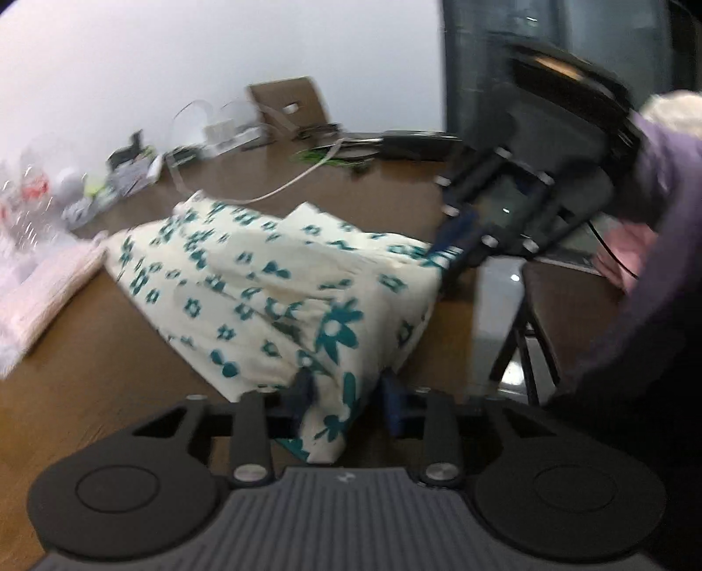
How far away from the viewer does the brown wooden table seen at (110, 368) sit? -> about 8.6in
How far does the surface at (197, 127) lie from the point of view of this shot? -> about 28.7in
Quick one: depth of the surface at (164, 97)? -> about 24.8in
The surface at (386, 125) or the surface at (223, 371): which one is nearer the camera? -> the surface at (223, 371)
